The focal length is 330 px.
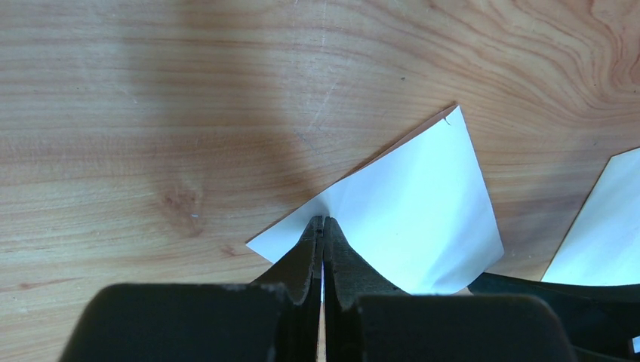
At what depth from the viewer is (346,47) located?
0.10 meters

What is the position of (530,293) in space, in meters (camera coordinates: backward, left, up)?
(-0.208, -0.132, -0.071)

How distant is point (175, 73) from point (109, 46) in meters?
0.02

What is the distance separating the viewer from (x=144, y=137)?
103mm

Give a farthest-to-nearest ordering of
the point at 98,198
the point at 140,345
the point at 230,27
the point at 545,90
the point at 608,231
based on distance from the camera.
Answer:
the point at 608,231, the point at 545,90, the point at 98,198, the point at 230,27, the point at 140,345

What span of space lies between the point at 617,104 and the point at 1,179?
25.6cm

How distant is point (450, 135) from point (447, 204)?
0.144 feet

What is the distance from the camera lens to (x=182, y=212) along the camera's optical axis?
0.412ft

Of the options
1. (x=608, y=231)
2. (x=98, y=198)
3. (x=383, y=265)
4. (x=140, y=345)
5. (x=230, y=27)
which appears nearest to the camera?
(x=140, y=345)

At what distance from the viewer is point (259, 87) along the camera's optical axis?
0.10 m

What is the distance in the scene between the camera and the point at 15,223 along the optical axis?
0.355 ft

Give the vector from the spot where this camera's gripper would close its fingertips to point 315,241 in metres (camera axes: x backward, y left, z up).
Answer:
(0.038, 0.002, -0.002)

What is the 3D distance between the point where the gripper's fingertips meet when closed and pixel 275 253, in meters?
0.03

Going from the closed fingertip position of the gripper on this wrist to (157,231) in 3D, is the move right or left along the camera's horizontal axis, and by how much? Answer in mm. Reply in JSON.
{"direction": "left", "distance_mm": 65}

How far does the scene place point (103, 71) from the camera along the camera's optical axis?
0.09 metres

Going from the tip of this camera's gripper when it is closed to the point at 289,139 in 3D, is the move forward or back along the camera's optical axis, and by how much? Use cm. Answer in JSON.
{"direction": "back", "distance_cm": 3.0}

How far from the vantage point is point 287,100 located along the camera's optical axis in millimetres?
109

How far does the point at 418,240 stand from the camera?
181 millimetres

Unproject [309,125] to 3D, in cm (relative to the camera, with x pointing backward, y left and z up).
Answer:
(-11.8, 0.6, 2.1)

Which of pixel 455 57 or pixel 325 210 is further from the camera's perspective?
pixel 325 210

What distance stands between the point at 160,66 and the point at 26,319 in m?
0.13

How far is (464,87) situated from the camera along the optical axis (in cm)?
12.7

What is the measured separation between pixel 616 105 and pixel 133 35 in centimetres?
21.1

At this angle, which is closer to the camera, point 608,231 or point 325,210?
point 325,210

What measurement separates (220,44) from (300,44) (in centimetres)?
2.3

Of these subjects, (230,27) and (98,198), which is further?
(98,198)

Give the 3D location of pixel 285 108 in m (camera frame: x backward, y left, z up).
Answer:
(-0.111, 0.014, 0.026)
